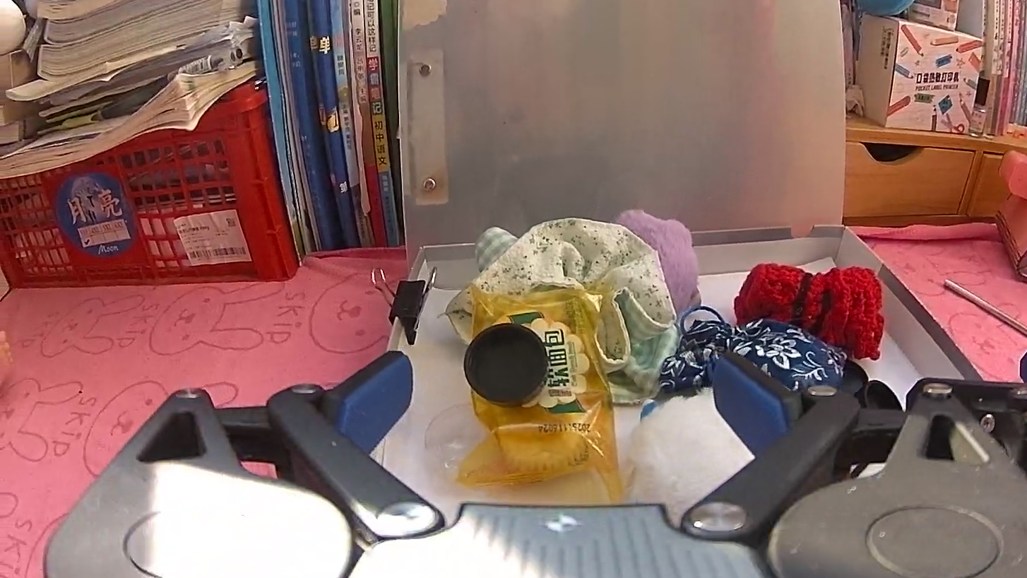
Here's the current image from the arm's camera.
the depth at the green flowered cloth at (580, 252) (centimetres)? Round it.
That's 29 cm.

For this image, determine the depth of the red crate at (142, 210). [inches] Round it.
Estimated at 12 in.

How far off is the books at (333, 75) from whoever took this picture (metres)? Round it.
0.32 m, roughly.

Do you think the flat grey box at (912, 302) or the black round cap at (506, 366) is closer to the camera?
The closer one is the black round cap.

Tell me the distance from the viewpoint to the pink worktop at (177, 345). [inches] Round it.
The depth is 11 in.

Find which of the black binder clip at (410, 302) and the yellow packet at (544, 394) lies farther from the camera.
The black binder clip, I'd say.

